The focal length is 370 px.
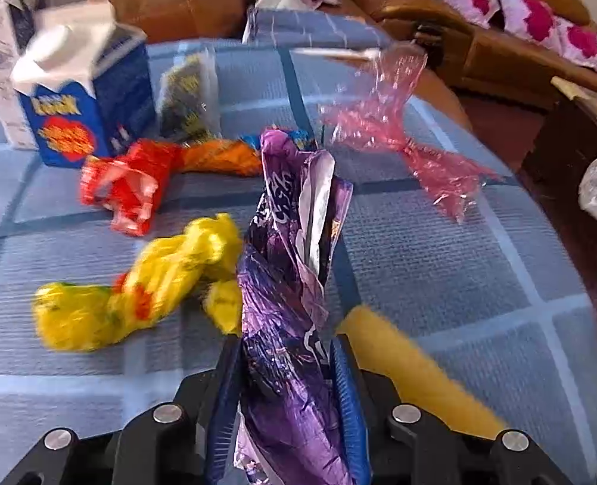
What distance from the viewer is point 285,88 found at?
295 millimetres

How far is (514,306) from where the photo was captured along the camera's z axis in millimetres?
174

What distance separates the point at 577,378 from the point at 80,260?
0.918 feet

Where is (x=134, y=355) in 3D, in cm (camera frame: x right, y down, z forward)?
(-7.4, 5.1, 14.9)

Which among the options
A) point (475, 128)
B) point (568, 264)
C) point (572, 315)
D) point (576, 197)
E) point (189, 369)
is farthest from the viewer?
point (475, 128)

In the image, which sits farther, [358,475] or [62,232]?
[62,232]

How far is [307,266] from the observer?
0.135m

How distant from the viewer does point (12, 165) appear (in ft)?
0.729

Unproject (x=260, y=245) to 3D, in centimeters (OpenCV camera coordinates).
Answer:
(-1.4, 0.1, 13.8)

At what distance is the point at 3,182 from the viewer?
0.211 meters

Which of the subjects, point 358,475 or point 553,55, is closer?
point 358,475

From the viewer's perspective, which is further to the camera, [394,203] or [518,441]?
[394,203]

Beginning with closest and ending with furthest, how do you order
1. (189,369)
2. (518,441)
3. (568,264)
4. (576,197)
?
1. (518,441)
2. (189,369)
3. (568,264)
4. (576,197)

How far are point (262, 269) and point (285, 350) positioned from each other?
0.032 m

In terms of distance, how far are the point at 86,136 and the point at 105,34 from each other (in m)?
0.068

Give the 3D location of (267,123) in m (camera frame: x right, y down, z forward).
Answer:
(-0.023, -0.089, 0.264)

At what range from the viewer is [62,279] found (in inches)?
6.66

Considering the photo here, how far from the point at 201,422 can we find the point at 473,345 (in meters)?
0.139

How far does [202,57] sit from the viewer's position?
290 millimetres

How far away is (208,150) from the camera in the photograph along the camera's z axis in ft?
0.717

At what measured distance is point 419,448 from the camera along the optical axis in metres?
0.065

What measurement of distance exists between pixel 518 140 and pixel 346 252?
173.3 cm

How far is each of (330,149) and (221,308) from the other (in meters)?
0.143
